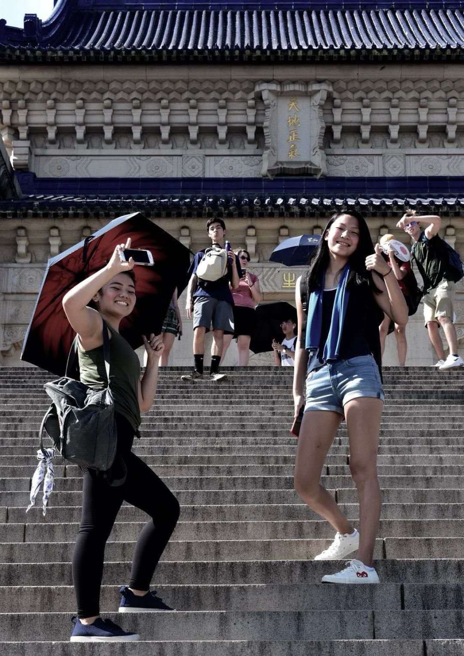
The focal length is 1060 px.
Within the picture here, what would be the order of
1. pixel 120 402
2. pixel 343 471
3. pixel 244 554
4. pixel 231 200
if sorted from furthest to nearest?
pixel 231 200 > pixel 343 471 > pixel 244 554 > pixel 120 402

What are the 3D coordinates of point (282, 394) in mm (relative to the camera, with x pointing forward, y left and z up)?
(10641, -512, -667)

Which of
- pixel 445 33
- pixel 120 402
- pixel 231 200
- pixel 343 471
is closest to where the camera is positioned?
pixel 120 402

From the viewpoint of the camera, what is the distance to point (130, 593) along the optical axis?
191 inches

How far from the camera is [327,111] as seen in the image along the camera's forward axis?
21.1 meters

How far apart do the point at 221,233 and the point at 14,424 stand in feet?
10.0

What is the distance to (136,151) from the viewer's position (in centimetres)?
2112

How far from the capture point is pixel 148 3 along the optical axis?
1032 inches

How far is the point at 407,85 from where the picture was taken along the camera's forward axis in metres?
21.1

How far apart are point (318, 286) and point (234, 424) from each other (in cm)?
389

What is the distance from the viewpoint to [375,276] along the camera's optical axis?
5.47 metres

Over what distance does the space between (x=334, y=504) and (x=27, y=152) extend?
16.8 metres

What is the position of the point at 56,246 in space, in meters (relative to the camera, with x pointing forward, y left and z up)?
(18.58, 3.07, 1.42)

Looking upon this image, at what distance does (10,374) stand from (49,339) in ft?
21.8

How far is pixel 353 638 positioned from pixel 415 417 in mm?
4939

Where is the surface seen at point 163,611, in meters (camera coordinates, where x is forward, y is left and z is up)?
(4.81, 0.31, -1.29)

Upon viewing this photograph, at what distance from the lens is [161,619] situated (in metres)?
4.79

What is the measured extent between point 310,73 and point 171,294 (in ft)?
52.1

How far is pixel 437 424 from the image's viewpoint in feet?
30.3

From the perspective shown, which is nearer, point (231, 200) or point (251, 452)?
point (251, 452)

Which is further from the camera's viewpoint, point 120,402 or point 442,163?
point 442,163

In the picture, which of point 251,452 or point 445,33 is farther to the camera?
point 445,33

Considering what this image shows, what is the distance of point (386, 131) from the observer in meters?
21.2
